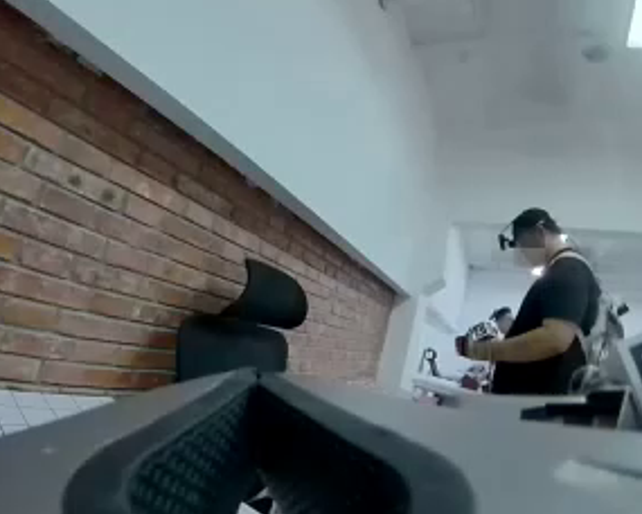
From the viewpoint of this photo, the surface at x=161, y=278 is 0.82 meters away.
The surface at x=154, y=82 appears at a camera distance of 0.56 meters.
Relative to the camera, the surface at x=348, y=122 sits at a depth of 1.36 meters.
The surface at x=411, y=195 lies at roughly 2.38 meters from the camera.
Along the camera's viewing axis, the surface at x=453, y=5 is 1.90 meters out.
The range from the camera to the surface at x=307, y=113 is 1.07 meters.
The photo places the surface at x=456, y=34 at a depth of 2.15 meters.
